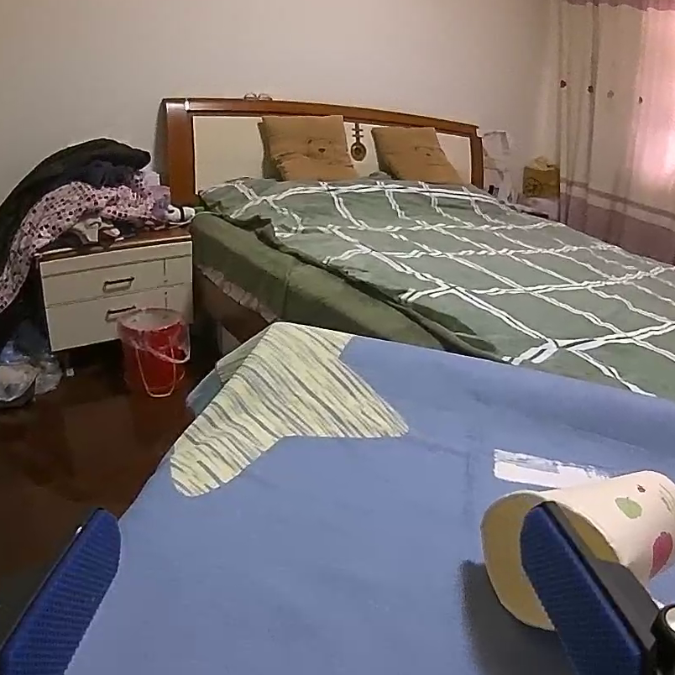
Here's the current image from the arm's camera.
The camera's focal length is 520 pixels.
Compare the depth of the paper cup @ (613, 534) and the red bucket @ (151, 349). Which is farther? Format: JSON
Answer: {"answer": "red bucket"}
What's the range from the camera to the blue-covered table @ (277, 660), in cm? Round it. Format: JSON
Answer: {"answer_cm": 18}
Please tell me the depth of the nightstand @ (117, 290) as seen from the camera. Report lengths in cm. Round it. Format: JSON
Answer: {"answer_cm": 177}
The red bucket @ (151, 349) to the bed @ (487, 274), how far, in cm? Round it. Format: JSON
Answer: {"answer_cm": 113}
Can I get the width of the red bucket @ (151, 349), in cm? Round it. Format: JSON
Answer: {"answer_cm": 24}
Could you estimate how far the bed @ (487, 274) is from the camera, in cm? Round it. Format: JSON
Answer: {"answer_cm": 138}
